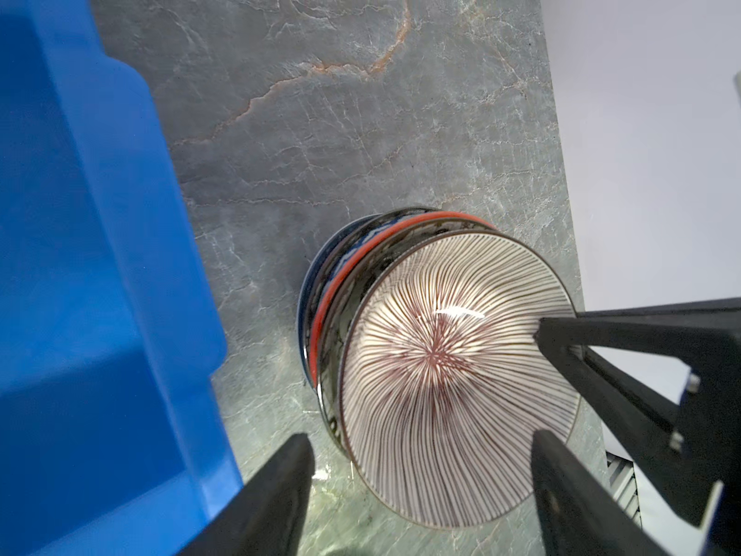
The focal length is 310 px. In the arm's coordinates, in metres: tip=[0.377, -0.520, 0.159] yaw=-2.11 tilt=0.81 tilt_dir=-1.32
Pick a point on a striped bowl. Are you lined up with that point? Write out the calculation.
Striped bowl: pixel (446, 366)
Spot straight below the gripper: (287, 371)
Error right in the image ≈ 0.063 m
Error up in the image ≈ 0.008 m
Image right, in the arm's axes = (cos(yaw), sin(yaw)) = (cos(-2.11), sin(-2.11)) = (-0.513, -0.858)
Image up, in the arm's axes = (-sin(yaw), cos(yaw)) = (0.858, -0.513)
Move = error right · image right + error up · image up = 0.063 · (-0.513, -0.858) + 0.008 · (0.858, -0.513) = (-0.025, -0.058) m
Target = tip + move = (0.377, -0.520) + (-0.025, -0.058) = (0.352, -0.578) m
Distance to move = √((-0.025)² + (-0.058)²) = 0.063 m
Lined up (within 0.02 m)? 0.063 ≥ 0.02, so no
